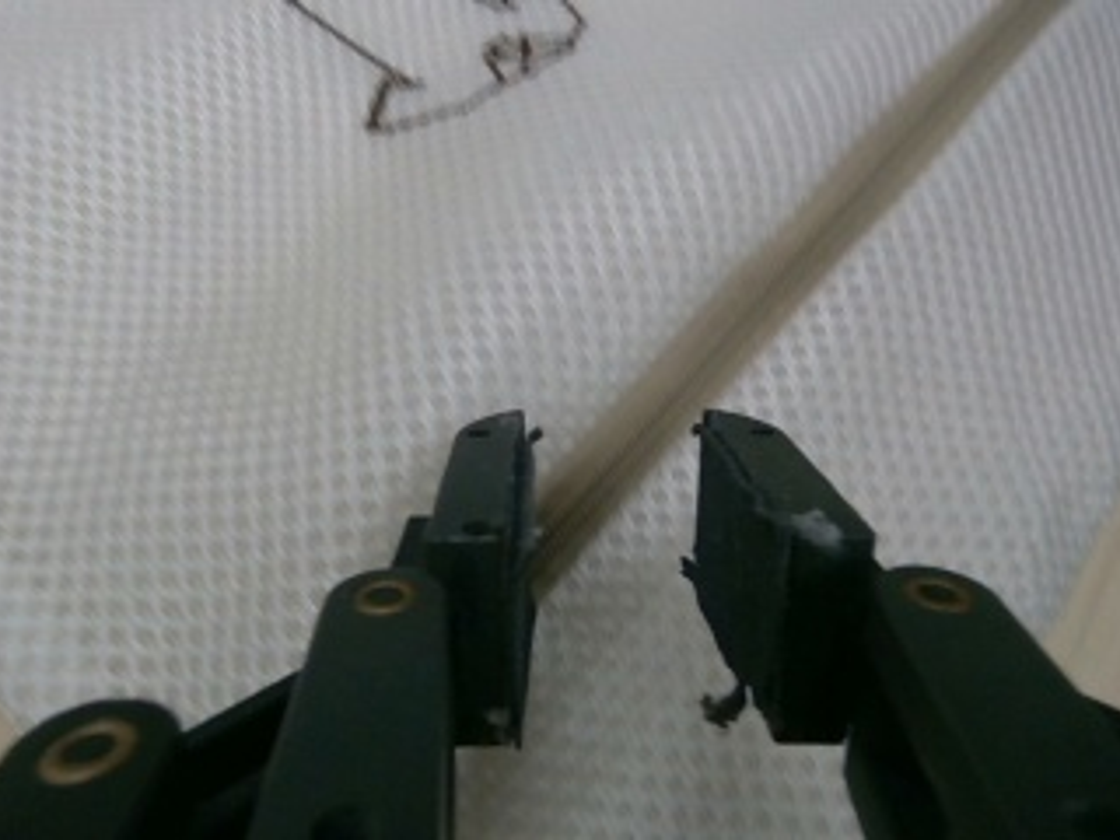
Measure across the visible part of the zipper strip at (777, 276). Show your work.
True size ≈ 1.2 cm
Endpoints: (753, 255), (803, 299)
Apparent size = √((803 - 753)² + (299 - 255)²) = 67 px
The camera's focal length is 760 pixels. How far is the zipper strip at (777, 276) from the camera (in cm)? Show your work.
Distance from the camera = focal length × true size / apparent size = 760 × 1.2 / 67 = 13.6 cm
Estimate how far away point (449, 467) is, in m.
0.087
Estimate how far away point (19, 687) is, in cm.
9.4
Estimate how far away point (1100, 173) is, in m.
0.168
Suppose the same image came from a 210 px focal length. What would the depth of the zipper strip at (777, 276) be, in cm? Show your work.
Distance from the camera = focal length × true size / apparent size = 210 × 1.2 / 67 = 3.8 cm
